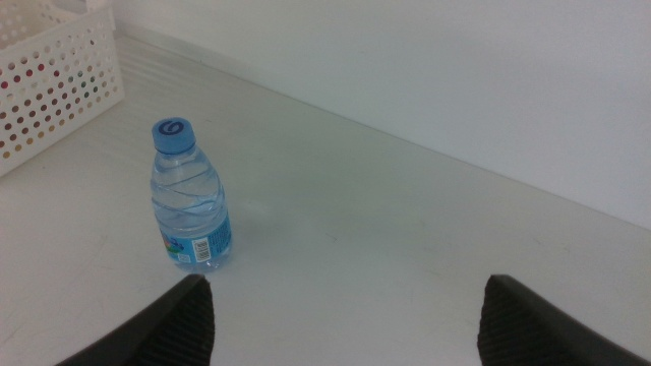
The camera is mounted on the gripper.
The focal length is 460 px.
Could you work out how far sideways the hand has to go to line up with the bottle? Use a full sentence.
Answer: The horizontal offset in the image from the tool tip to the bottle is 12 cm to the left.
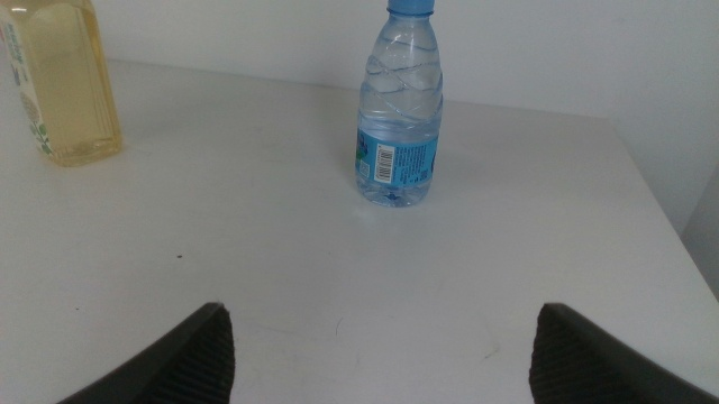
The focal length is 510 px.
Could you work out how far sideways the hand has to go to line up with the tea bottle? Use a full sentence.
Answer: The horizontal offset in the image from the tool tip to the tea bottle is 24 cm to the left.
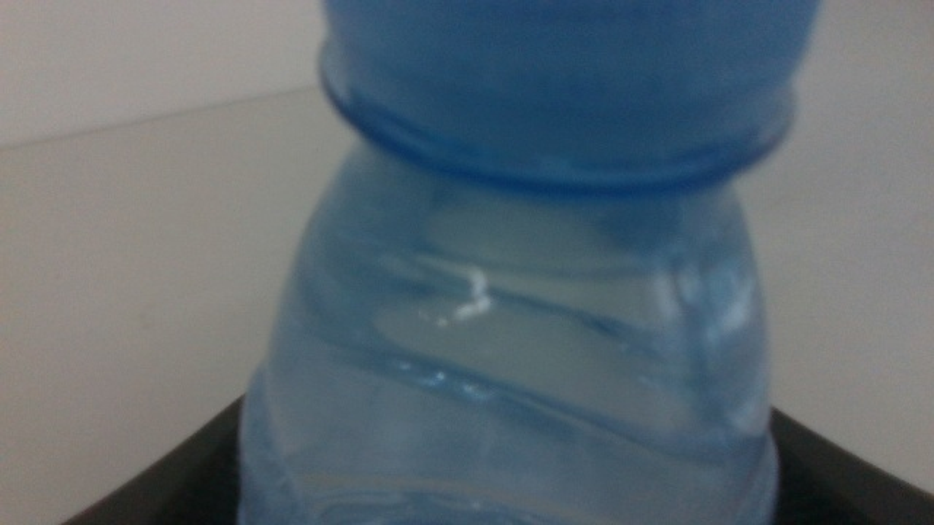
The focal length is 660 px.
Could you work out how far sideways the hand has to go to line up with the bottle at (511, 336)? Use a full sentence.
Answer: The horizontal offset in the image from the tool tip to the bottle at (511, 336) is 1 cm to the right.
